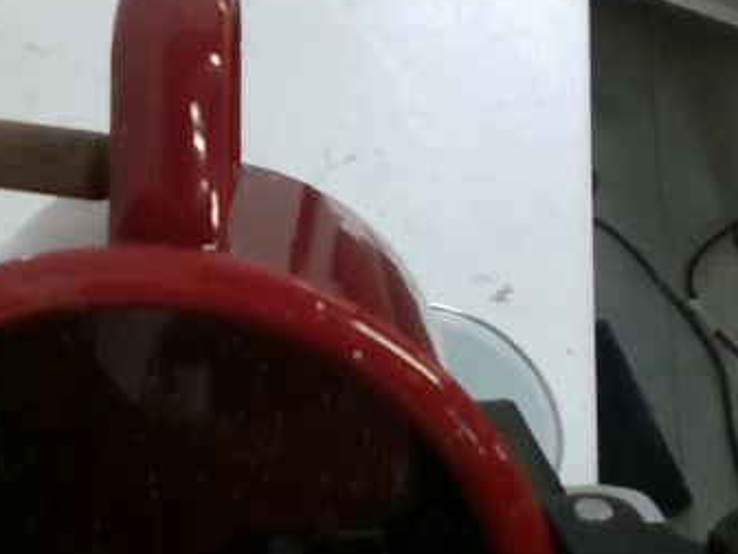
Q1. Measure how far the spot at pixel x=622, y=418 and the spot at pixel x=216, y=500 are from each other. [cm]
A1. ~103.4 cm

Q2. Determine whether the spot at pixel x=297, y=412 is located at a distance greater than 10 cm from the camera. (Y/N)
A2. Y

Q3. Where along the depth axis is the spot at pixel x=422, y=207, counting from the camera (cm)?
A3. ~57.9 cm

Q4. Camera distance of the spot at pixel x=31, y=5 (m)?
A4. ~0.561 m

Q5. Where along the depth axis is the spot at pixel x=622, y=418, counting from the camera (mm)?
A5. ~1207 mm

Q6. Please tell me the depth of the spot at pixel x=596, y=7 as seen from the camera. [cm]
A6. ~157.0 cm

